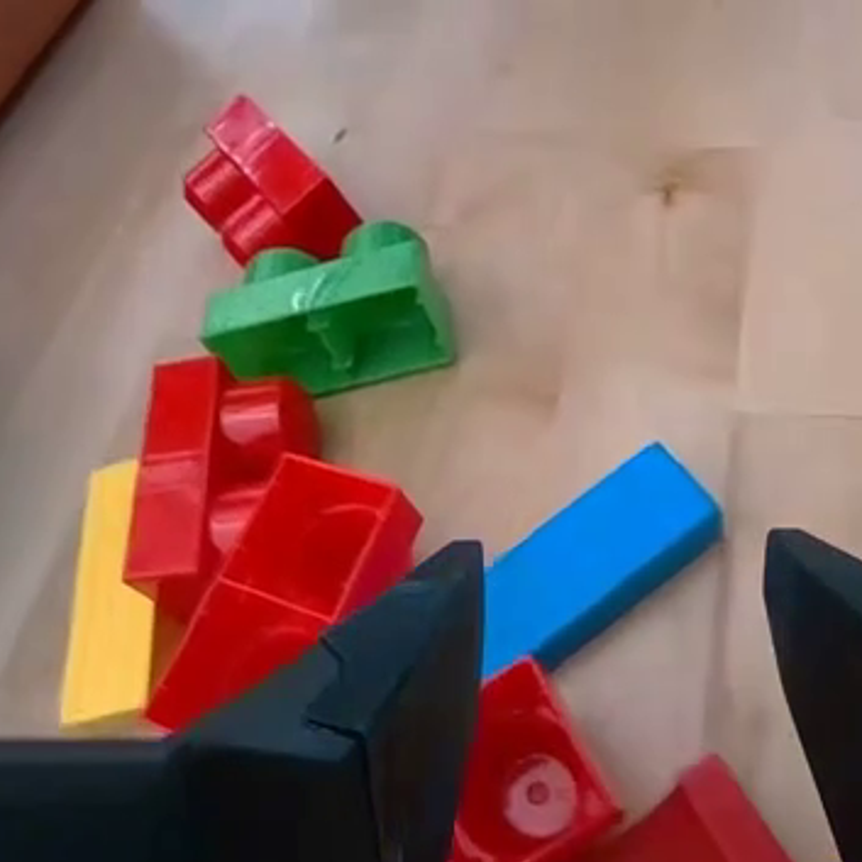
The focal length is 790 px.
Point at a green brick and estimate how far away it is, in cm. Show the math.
Pixel: (340, 325)
Edge pixels: (205, 344), (437, 286)
Span in pixels = sqrt((437 - 205)^2 + (344 - 286)^2) = 239 px
True span ≈ 6.5 cm
Distance = focal length * true span / span in pixels = 790 * 6.5 / 239 = 21.5 cm
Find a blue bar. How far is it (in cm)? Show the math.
Pixel: (638, 526)
Edge pixels: (548, 523), (620, 616)
Span in pixels = sqrt((620 - 548)^2 + (616 - 523)^2) = 118 px
True span ≈ 2.6 cm
Distance = focal length * true span / span in pixels = 790 * 2.6 / 118 = 17.4 cm
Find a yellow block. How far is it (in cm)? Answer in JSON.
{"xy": [106, 687], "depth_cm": 18.9}
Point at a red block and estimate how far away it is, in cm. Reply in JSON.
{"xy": [540, 809], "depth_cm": 16.2}
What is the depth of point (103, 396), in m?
0.256
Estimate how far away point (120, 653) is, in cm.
19.3
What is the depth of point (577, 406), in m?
0.215
